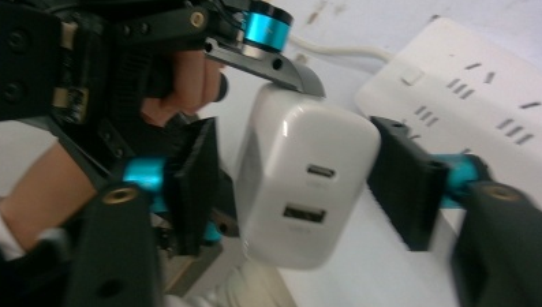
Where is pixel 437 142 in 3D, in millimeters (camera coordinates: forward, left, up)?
(185, -104, 7)

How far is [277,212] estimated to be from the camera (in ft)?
0.27

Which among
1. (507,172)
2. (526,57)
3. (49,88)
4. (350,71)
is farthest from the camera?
(350,71)

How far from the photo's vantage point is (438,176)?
3.12 inches

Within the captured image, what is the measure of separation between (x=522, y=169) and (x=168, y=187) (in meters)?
0.17

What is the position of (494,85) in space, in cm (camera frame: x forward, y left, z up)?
(17.2, -13.0, 4.0)

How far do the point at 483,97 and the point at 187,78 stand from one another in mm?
173

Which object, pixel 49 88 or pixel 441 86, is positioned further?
pixel 441 86

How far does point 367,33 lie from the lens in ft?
1.00

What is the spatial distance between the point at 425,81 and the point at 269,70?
0.15 metres

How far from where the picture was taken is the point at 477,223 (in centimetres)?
6.7

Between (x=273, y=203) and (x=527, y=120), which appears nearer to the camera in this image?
(x=273, y=203)

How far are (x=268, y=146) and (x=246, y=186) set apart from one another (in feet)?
0.06

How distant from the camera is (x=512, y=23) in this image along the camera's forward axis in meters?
0.21

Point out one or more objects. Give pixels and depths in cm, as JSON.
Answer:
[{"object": "white power strip", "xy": [470, 94], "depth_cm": 18.1}]

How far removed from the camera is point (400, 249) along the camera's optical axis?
0.21 m

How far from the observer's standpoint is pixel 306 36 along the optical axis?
381 mm

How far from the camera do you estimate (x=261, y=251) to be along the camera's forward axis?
0.278 ft
